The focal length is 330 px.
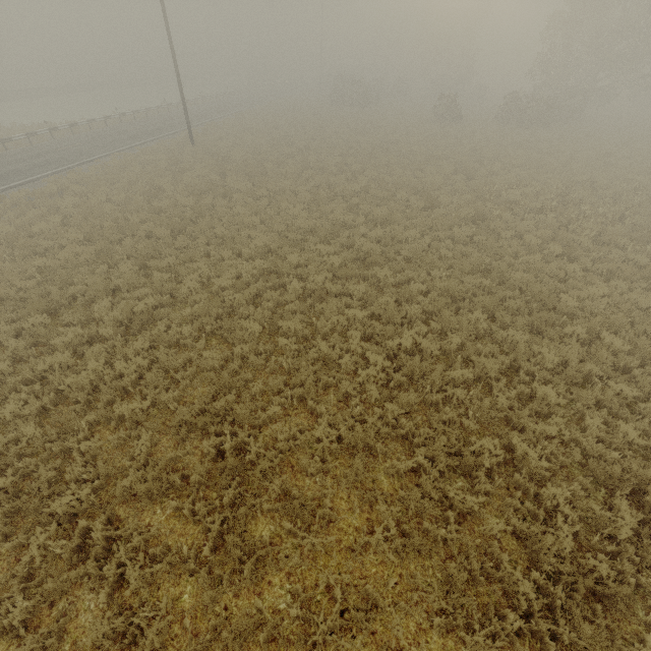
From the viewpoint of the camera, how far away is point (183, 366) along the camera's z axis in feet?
26.6

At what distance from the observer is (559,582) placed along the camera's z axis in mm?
4699

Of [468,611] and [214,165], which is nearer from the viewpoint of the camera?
[468,611]

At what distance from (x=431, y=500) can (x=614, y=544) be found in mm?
2738

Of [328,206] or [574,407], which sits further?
[328,206]

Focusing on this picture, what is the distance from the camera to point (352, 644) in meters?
4.36

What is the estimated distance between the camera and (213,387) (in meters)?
7.15

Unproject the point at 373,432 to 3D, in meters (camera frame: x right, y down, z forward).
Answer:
(0.97, 2.16, 6.56)

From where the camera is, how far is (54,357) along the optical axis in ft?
24.4

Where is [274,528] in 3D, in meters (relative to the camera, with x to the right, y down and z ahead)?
(-0.83, 3.26, 5.23)

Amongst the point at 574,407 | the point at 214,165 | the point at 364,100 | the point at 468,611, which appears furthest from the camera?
the point at 364,100

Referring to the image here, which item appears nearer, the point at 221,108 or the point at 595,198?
the point at 595,198

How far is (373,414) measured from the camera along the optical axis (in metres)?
6.91

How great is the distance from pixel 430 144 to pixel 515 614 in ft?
92.5

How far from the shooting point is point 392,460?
6.32 m

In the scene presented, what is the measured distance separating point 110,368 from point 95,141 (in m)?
26.5

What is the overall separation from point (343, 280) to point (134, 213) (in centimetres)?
1105

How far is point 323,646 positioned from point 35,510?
5064mm

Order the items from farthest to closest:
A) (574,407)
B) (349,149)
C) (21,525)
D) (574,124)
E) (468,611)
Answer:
1. (574,124)
2. (349,149)
3. (574,407)
4. (21,525)
5. (468,611)

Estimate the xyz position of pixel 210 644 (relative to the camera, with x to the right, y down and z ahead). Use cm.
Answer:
(-145, 401, 409)

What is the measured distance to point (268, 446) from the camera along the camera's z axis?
21.4 ft

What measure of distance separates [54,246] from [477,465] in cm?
1580
